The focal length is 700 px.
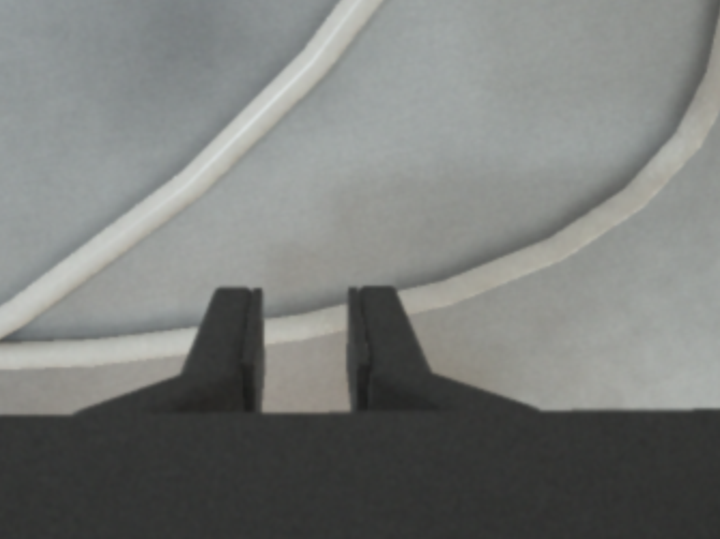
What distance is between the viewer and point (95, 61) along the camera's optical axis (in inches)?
5.28

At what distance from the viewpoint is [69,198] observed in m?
0.149

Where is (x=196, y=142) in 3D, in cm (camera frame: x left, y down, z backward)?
(3.6, -2.8, -14.9)

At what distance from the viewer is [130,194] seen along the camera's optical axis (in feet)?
0.498

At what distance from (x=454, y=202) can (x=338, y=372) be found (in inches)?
2.35

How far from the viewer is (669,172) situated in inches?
7.07

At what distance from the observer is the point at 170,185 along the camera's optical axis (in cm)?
14.8

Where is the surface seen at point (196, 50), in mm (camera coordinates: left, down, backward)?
(33, -44, -138)

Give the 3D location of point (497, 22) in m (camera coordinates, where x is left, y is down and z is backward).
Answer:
(-0.029, -0.053, -0.152)

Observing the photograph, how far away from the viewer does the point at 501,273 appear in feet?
0.608

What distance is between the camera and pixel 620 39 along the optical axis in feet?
0.531

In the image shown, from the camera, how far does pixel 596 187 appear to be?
7.27 inches

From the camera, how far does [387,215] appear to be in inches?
6.81
